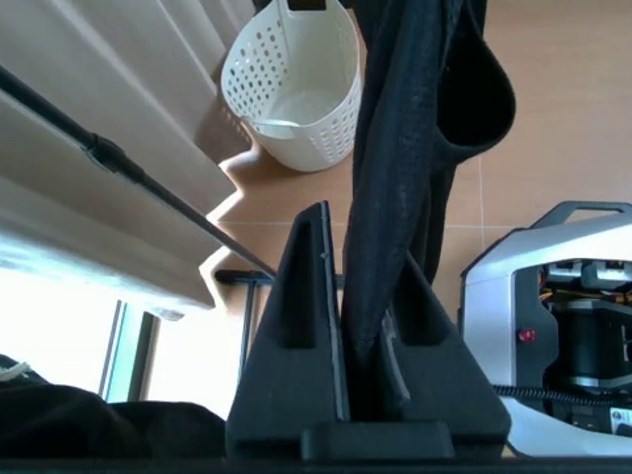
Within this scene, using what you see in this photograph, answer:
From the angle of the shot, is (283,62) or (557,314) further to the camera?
(283,62)

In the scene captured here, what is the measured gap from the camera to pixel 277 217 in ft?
4.480

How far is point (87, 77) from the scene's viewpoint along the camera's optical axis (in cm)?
77.1

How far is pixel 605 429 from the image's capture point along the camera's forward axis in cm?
82.0

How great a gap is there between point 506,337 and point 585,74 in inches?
35.09

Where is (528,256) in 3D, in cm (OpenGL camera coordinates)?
(45.5, -4.1, -92.7)

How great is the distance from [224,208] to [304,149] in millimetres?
377

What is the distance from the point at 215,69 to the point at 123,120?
405 mm

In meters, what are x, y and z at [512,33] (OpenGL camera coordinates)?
(0.628, 0.651, -1.378)

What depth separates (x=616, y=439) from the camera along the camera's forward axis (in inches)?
31.01

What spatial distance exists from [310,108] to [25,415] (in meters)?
1.261

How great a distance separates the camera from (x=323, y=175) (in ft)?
4.503

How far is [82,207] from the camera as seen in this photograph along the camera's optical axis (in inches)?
32.83

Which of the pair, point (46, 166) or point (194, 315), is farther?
point (194, 315)

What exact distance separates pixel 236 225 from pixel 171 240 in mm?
293

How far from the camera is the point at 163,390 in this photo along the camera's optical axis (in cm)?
127.0

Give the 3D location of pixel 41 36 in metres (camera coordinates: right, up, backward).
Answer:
(-0.437, 0.319, -0.672)

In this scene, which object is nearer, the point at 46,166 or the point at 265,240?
the point at 46,166

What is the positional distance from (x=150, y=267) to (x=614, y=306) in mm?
1000

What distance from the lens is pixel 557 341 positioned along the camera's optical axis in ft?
2.908

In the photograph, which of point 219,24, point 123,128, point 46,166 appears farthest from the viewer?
point 219,24

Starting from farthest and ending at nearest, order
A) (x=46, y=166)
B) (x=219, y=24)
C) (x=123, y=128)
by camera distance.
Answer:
(x=219, y=24) > (x=123, y=128) > (x=46, y=166)

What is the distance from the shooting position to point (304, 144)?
3.806ft
